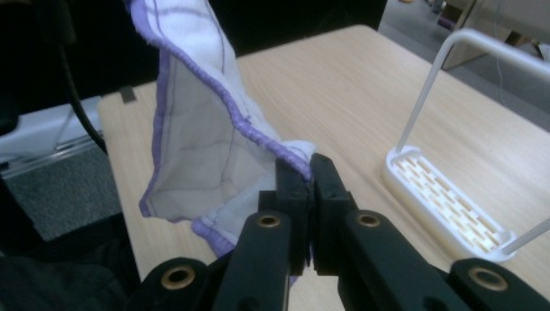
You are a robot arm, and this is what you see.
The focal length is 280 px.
Estimate the camera's range to pixel (432, 70). Roughly is fine. Reply in plain English.
=> About 28cm.
What depth would a depth sensor at the camera report for pixel (420, 131)? Roughly is fine. Reply in plain English.
=> It's about 43cm away.
is the camera less than 50cm away from pixel (95, 163)
=> no
I want to know how far pixel (271, 233) is from the camera. Roughly is fine. Reply in plain English.
=> It's 6cm away.
Where along the depth axis is pixel (287, 110), counting from the camera? Roughly is fine. Reply in plain English.
=> About 46cm from the camera.
What's the camera depth reading for pixel (497, 100)? Roughly is fine. Reply in plain English.
=> About 148cm.
Estimate depth: pixel (284, 16). Roughly is fine. Reply in plain English.
=> Around 134cm.
